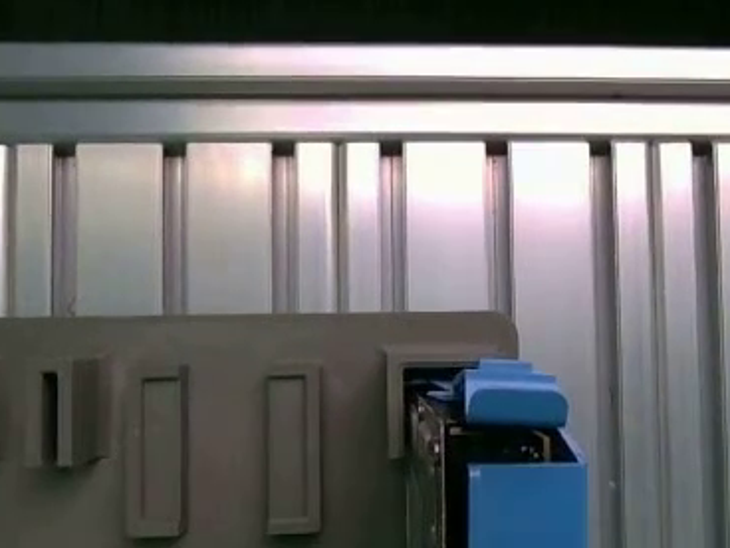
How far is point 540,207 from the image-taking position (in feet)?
0.96

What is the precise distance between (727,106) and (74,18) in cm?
104.4

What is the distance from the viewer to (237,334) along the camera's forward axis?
0.28 m

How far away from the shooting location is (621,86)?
297 mm

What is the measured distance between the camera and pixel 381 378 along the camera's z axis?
0.920 feet

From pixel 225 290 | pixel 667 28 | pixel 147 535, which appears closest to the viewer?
pixel 147 535

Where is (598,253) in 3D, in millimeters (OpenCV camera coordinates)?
(89, -8, 293)

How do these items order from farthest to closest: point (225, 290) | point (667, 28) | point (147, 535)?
point (667, 28) > point (225, 290) > point (147, 535)

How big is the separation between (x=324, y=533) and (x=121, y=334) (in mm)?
100

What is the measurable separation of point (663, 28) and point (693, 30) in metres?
0.04

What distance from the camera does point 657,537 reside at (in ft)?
0.92

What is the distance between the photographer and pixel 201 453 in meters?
0.28

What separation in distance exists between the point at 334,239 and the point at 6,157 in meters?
0.12

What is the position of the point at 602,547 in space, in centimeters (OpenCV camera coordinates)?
(8.8, 10.2, 28.0)

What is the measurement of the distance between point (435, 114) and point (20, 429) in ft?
0.59

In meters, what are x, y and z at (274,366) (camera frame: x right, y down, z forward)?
(-0.031, 0.032, 0.276)

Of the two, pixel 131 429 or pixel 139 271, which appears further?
pixel 139 271

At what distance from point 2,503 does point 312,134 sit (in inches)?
6.70

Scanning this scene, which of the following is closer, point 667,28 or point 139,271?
point 139,271

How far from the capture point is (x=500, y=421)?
4.92 inches

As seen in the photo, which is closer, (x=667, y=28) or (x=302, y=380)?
(x=302, y=380)

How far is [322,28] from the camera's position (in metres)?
1.12

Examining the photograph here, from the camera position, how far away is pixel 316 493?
0.885ft
